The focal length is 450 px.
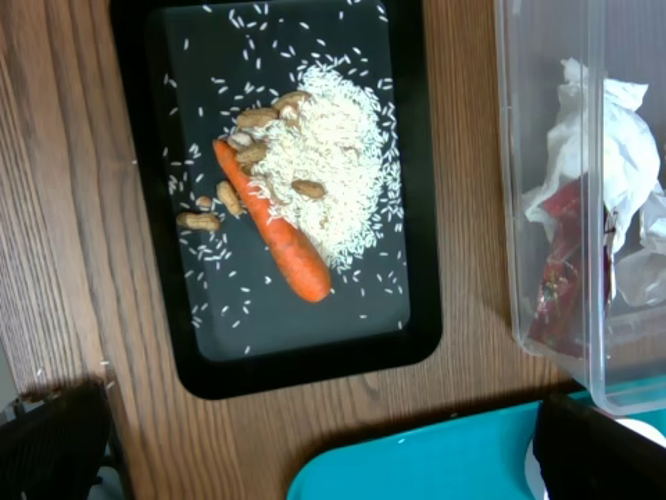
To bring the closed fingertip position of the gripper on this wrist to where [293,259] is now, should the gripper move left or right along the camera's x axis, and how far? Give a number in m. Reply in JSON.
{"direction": "left", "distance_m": 0.024}

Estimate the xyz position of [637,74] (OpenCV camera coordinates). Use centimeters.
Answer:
(24.0, -13.8, 35.7)

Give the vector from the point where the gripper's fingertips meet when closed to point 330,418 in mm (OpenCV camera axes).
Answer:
(1, 102, 268)

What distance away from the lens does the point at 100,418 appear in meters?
0.093

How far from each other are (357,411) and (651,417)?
0.287 metres

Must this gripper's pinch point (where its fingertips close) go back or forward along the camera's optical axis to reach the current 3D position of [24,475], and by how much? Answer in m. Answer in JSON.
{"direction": "back", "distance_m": 0.027}

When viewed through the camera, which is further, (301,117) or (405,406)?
(405,406)

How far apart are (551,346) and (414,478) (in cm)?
16.3

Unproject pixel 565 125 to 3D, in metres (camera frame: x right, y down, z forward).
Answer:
(0.158, -0.085, 0.309)

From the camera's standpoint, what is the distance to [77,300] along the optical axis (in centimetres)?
30.8

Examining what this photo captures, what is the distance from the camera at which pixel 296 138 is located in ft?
0.993

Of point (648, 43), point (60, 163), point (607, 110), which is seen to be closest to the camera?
point (60, 163)

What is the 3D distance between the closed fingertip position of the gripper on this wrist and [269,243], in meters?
0.221

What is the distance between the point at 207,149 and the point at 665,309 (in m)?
0.405

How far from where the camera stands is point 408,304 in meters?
0.358

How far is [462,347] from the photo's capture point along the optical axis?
1.228 ft

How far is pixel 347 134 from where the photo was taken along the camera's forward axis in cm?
31.7

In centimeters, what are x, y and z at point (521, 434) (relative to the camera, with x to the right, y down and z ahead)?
(16.7, 16.3, 40.1)

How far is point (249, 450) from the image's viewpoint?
0.355m

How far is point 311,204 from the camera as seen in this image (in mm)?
311

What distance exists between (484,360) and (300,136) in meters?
0.239

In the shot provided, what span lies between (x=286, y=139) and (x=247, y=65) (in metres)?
0.056

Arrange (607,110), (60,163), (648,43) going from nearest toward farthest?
(60,163), (607,110), (648,43)

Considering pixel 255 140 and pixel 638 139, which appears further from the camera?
pixel 638 139

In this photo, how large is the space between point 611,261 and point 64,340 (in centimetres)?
40.0

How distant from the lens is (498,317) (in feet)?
1.234

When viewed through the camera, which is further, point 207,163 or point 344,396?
point 344,396
